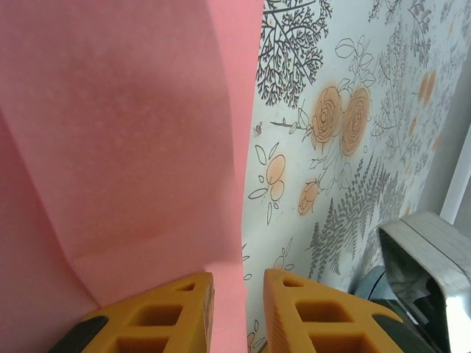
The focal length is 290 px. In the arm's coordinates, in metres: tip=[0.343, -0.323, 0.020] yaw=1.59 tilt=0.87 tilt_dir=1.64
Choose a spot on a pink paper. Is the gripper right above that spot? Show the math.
Pink paper: pixel (126, 97)
Going straight down, the gripper lands at: (218, 272)
Error right in the picture ≈ -0.023 m
Error up in the picture ≈ 0.061 m
Picture right, in the arm's axes = (cos(yaw), sin(yaw)) = (cos(1.59), sin(1.59)) = (-0.019, 1.000)
Picture up, in the arm's axes = (-sin(yaw), cos(yaw)) = (-1.000, -0.019)
Move = error right * picture right + error up * picture up = -0.023 * (-0.019, 1.000) + 0.061 * (-1.000, -0.019) = (-0.061, -0.024) m
Goal = tip + move = (0.343, -0.323) + (-0.061, -0.024) = (0.282, -0.347) m
Length of the move = sqrt((-0.061)^2 + (-0.024)^2) = 0.066 m
Lined up (within 0.02 m)? 0.066 >= 0.02, so no
